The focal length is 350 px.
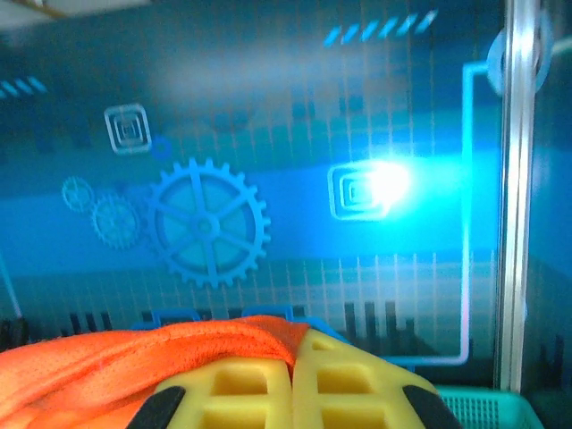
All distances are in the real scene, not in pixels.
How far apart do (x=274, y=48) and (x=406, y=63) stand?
9.28 inches

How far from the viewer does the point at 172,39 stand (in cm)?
65.5

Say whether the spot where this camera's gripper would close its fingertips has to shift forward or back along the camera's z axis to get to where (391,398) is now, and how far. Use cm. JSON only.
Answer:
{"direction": "back", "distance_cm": 3.4}

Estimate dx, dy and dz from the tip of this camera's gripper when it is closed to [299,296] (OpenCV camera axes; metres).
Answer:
(0.026, 0.135, 0.666)

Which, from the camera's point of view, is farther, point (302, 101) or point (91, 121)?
point (91, 121)

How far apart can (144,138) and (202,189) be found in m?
0.156

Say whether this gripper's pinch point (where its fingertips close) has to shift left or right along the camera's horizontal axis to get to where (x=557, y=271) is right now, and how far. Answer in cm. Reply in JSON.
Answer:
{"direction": "right", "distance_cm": 42.1}

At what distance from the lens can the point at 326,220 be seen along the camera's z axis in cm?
70.8

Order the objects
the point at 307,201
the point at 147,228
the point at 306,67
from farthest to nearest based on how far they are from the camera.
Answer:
the point at 147,228 → the point at 307,201 → the point at 306,67

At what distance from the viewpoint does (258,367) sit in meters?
0.071

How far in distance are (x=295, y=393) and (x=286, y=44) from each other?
26.21 inches

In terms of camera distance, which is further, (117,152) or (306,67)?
(117,152)

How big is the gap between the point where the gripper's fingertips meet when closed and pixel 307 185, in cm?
61.1

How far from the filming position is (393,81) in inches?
24.48

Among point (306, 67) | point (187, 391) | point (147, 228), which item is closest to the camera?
point (187, 391)

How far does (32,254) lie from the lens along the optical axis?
82.7 centimetres

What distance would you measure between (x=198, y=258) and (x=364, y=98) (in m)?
0.474

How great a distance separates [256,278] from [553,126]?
1.943ft

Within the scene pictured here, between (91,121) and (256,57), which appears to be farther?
(91,121)

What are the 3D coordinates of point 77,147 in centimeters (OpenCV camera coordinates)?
(-44.7, -15.1, 73.8)

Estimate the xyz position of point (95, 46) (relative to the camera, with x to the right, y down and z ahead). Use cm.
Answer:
(-37.6, -33.5, 67.8)

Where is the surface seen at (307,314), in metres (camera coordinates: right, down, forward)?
(0.043, 0.211, 0.767)

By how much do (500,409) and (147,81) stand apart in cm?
95.4

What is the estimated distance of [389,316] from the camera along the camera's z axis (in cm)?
74.1

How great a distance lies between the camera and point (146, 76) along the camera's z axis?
0.680 m

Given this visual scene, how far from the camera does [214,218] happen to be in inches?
29.20

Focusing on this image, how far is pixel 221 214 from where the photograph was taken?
2.418ft
